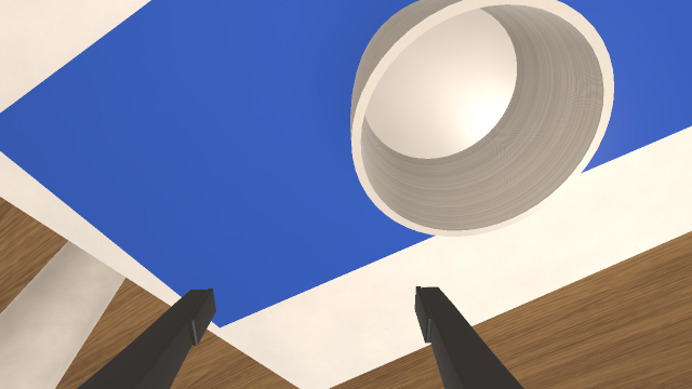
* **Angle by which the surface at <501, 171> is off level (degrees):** 85
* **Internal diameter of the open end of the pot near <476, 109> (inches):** 4
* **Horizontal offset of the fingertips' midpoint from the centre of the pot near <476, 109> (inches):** 3
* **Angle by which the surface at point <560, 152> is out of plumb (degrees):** 2
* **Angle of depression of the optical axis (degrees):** 57
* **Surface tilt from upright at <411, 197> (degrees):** 4
